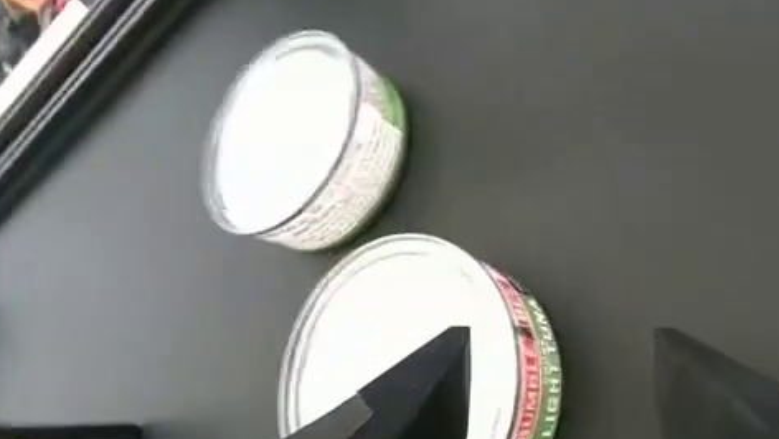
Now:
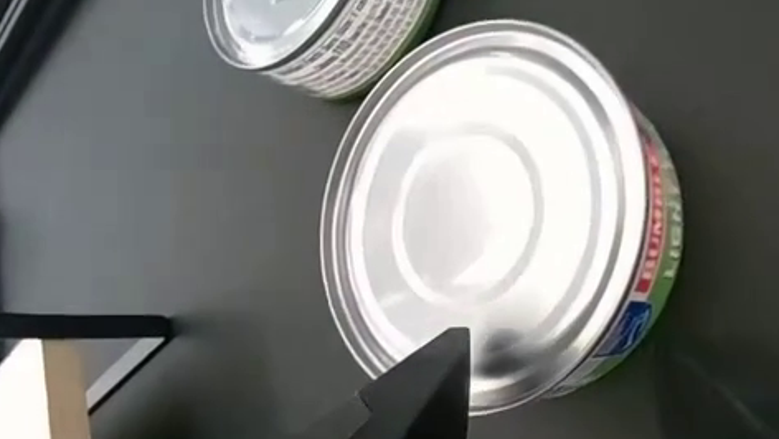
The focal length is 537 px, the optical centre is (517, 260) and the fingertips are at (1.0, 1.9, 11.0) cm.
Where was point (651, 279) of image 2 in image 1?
out of view
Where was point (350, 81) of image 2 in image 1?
[320, 242]
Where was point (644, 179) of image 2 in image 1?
[516, 358]
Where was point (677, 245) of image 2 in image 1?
[553, 411]
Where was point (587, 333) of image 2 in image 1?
out of view
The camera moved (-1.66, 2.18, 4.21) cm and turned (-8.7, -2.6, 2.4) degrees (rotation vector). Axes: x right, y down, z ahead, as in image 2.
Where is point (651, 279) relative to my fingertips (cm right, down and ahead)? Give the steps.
Match in image 1: out of view, so can't triangulate
Depth by eye ~ 10.2 cm
Right of the camera = (x - centre x) * depth / focal length = (651 - 517) * 10.2 / 537 = 2.5 cm
Down from the camera = (y - centre y) * depth / focal length = (279 - 260) * 10.2 / 537 = 0.4 cm
From the fingertips = (right, down, depth) - fingertips = (2.5, 0.4, 10.2) - (1.0, 1.9, 11.0) = (1.5, -1.5, -0.8) cm
Would the fingertips close on that exact spot? maybe
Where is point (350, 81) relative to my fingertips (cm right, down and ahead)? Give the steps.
Match in image 1: (320, 242)
Lens distortion: small
Without the rotation = (320, 242) rotated by (8.7, 2.6, -2.4) degrees = (342, 168)
Parallax in y = 168 - 81 = 87 px
Pixels from centre = 168 - 260 = -92 px
Depth = (focal length * move down - pixels from centre * move ahead) / parallax = (537 * 2.18 - (-92) * 4.21) / 87 = (1170.66 - (-387.32)) / 87 = 1557.98 / 87 = 17.9 cm
Right of the camera = (x - centre x) * depth / focal length = (350 - 517) * 17.9 / 537 = -5.6 cm
Down from the camera = (y - centre y) * depth / focal length = (81 - 260) * 17.9 / 537 = -6.0 cm
From the fingertips = (right, down, depth) - fingertips = (-5.6, -6.0, 17.9) - (1.0, 1.9, 11.0) = (-6.6, -7.9, 6.9) cm
Would the fingertips close on that exact spot? no
